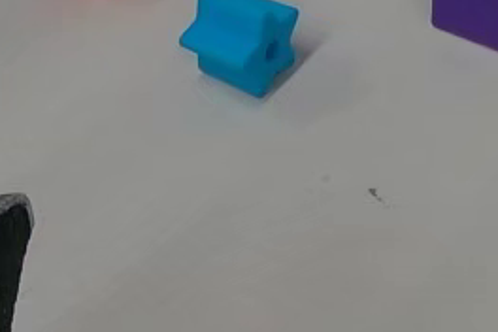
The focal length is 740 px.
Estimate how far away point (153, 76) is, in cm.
26.8
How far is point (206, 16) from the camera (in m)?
0.252
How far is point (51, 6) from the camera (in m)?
0.305
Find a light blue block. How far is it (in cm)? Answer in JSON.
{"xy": [240, 33], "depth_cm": 24.3}
